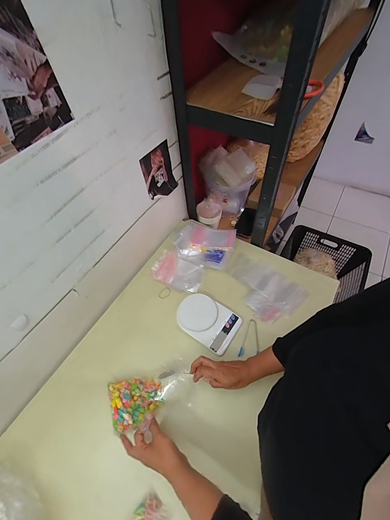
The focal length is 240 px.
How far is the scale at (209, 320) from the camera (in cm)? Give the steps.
Edges: (180, 303), (232, 338)
True span ~ 18.8 cm
Span in the image = sqrt((232 - 180)**2 + (338 - 303)**2) = 63 px
Distance from the camera = focal length * true span / span in the image = 240 * 18.8 / 63 = 71.6 cm
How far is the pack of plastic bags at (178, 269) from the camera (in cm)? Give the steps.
Edges: (156, 262), (200, 284)
True span ~ 16.7 cm
Span in the image = sqrt((200 - 156)**2 + (284 - 262)**2) = 49 px
Distance from the camera = focal length * true span / span in the image = 240 * 16.7 / 49 = 81.8 cm
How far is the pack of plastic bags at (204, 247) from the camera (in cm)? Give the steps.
Edges: (174, 237), (233, 251)
True span ~ 21.8 cm
Span in the image = sqrt((233 - 174)**2 + (251 - 237)**2) = 61 px
Distance from the camera = focal length * true span / span in the image = 240 * 21.8 / 61 = 85.8 cm
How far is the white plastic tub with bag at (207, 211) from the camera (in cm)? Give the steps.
Edges: (209, 197), (209, 227)
True span ~ 12.2 cm
Span in the image = 227 - 197 = 30 px
Distance from the camera = focal length * true span / span in the image = 240 * 12.2 / 30 = 97.6 cm
